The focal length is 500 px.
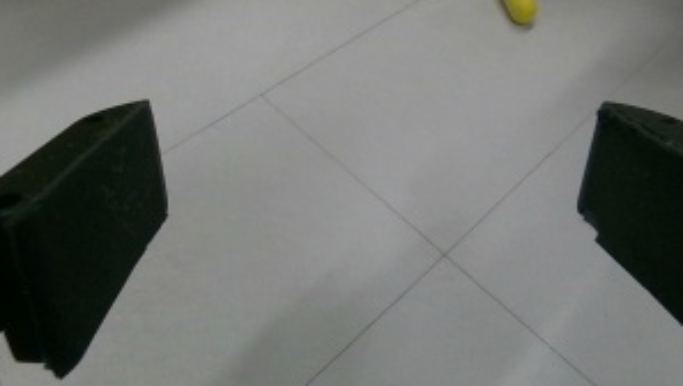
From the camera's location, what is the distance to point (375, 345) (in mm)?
139

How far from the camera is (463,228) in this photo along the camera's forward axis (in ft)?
0.53

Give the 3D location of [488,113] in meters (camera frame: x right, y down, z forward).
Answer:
(0.056, -0.030, 0.190)

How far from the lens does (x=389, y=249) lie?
157 mm

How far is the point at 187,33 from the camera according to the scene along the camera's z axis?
0.21 meters

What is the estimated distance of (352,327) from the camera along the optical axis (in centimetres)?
14.2

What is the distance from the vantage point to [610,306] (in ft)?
0.48

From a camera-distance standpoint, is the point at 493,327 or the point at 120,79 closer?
the point at 493,327

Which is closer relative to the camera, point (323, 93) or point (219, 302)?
point (219, 302)

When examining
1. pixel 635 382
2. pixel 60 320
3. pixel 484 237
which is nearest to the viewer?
pixel 60 320

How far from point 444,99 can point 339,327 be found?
0.10 metres

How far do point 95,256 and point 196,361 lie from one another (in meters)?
0.07

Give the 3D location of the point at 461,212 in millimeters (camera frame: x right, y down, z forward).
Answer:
(39, 6, 164)

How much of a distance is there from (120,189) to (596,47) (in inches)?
8.14

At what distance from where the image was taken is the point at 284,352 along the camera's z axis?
0.14 metres

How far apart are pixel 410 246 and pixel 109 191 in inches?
3.86

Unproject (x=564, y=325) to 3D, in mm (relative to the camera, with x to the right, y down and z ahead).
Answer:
(64, 38, 144)

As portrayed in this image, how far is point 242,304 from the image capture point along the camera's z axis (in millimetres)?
145

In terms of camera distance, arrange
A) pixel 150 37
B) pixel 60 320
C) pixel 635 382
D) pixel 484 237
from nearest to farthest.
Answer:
pixel 60 320 < pixel 635 382 < pixel 484 237 < pixel 150 37

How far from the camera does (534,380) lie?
13.5 centimetres

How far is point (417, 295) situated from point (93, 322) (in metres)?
0.09

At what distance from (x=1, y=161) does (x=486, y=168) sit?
169 millimetres

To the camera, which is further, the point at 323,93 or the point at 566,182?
the point at 323,93
